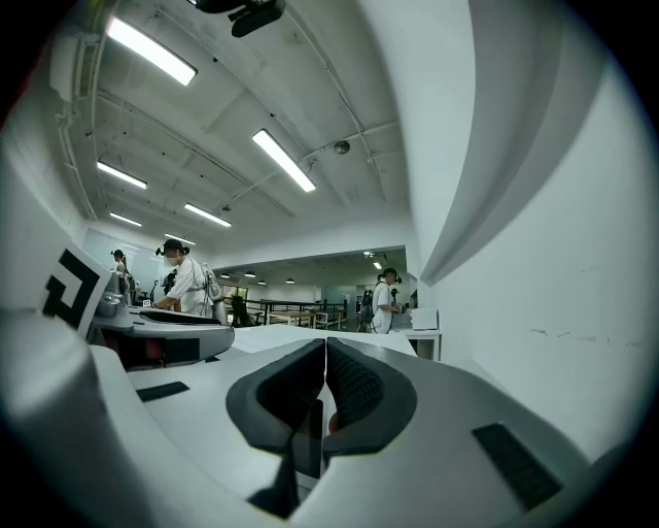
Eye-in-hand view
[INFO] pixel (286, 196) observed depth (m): 3.36
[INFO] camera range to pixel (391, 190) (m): 2.63
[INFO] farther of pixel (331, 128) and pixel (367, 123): pixel (331, 128)
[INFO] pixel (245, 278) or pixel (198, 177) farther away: pixel (245, 278)
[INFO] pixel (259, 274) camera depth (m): 5.42
